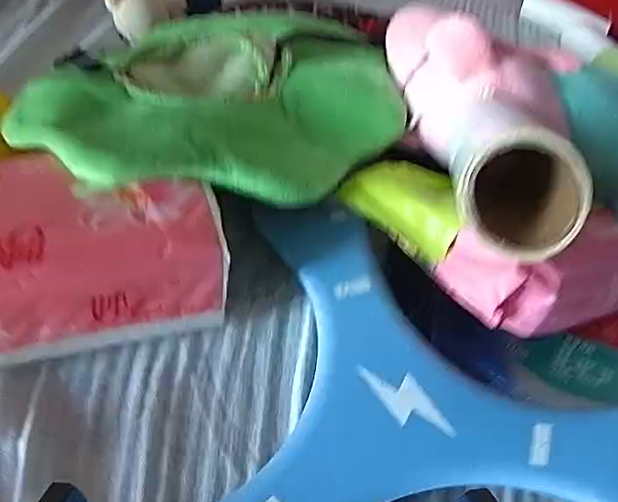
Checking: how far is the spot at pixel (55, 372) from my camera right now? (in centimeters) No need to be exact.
Around 20 centimeters.
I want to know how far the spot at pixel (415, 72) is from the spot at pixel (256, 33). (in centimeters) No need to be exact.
Around 10 centimeters.
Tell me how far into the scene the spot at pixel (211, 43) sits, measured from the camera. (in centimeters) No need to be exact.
Around 30 centimeters.
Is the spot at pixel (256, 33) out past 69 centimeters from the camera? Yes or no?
No.
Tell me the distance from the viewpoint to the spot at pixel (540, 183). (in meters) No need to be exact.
Around 0.18 meters.
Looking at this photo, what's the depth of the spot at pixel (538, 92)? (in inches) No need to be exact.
Around 10 inches.
